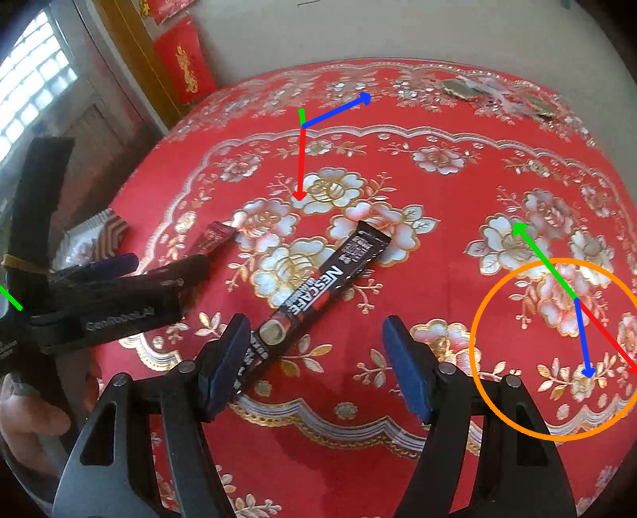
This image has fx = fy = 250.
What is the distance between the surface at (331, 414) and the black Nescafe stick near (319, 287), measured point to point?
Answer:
3.0 in
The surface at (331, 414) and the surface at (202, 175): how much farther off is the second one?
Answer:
5.7 in
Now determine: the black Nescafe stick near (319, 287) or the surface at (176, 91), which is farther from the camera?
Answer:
the surface at (176, 91)
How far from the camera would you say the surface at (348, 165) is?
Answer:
8.1 in
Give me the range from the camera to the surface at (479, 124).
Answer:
7.9 in
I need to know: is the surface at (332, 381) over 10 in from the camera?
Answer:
no
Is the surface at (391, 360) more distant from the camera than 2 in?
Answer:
yes
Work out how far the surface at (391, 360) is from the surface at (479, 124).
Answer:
10.8 in
